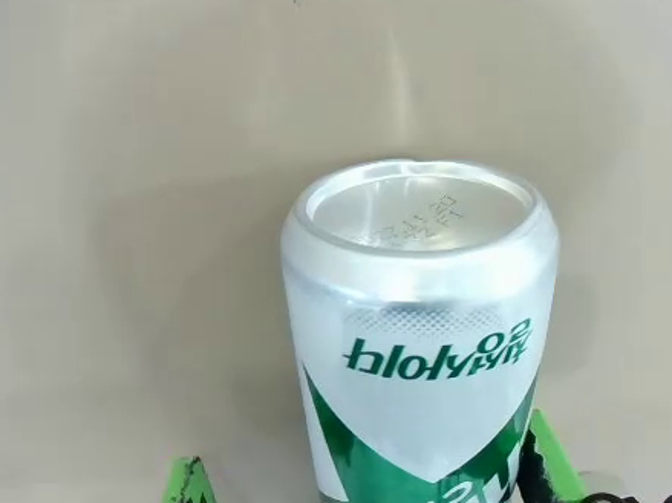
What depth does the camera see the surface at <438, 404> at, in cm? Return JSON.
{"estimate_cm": 10.1}
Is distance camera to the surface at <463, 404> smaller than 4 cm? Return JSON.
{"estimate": false}
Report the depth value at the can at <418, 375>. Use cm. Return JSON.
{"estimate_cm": 9.8}
